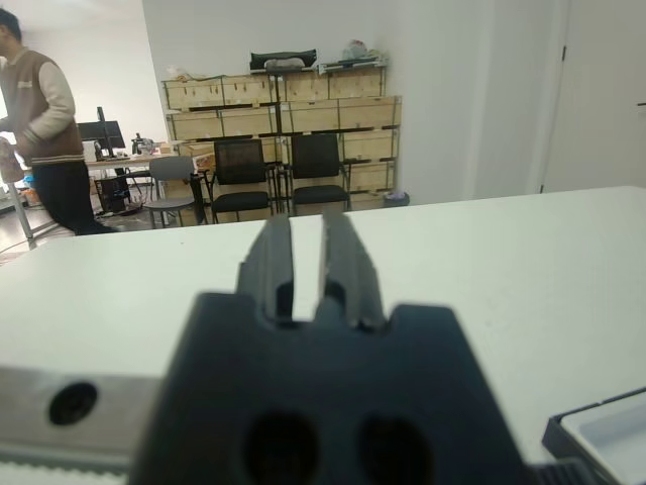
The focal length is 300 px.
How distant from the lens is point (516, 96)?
213.7 cm

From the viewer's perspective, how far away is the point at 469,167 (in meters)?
2.420

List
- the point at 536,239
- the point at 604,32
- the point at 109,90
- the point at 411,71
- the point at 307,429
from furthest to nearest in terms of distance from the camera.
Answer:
1. the point at 109,90
2. the point at 411,71
3. the point at 604,32
4. the point at 536,239
5. the point at 307,429

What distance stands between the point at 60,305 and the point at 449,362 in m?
0.470

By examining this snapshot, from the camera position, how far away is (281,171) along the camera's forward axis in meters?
2.813

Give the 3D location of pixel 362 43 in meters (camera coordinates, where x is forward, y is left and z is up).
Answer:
(2.809, -0.543, 1.890)

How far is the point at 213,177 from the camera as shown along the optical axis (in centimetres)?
266.4

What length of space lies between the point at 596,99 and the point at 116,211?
470.2cm

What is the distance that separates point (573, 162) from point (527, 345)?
247.2 cm

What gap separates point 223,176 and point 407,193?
1.730 m

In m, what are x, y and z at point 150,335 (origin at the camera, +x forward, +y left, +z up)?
(0.307, 0.160, -0.095)

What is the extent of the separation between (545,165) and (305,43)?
7.633 ft

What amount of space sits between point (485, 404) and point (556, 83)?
289.5 cm

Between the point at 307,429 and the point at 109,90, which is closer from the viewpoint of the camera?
the point at 307,429

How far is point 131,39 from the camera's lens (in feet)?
12.851

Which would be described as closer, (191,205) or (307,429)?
(307,429)

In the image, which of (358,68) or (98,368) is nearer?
(98,368)

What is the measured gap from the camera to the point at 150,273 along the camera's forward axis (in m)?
0.448

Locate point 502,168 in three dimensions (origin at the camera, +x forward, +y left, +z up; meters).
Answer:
(2.315, -1.533, 0.590)

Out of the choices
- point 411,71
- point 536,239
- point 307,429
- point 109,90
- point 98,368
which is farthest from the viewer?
point 109,90

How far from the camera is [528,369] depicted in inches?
9.34

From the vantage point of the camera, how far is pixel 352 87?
2.786 m

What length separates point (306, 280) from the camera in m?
0.395
